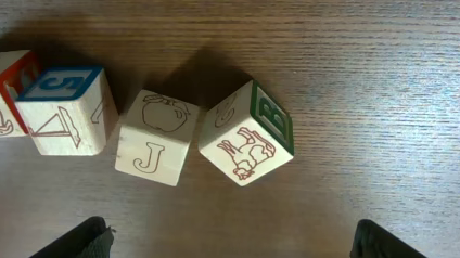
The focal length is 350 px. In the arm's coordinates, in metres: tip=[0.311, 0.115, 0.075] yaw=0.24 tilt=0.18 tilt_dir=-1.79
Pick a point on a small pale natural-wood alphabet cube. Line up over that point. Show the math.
Small pale natural-wood alphabet cube: pixel (245, 140)
Spot straight below the gripper: (241, 113)
Offset right in the picture: about 0.002 m
Offset up in the picture: about -0.011 m
Picture right, in the arm's axes = (cos(yaw), sin(yaw)) = (cos(0.24), sin(0.24)) = (0.971, 0.238)
Picture up, in the arm's axes = (-sin(yaw), cos(yaw)) = (-0.238, 0.971)
Move = offset right * picture right + offset up * picture up = 0.002 * (0.971, 0.238) + (-0.011) * (-0.238, 0.971) = (0.005, -0.010) m
New position = tip + move = (0.311, 0.115) + (0.005, -0.010) = (0.316, 0.105) m
Length of the move = sqrt(0.005^2 + (-0.010)^2) = 0.011 m
Lined up before moving (within 0.02 m)? 0.011 < 0.02, so yes
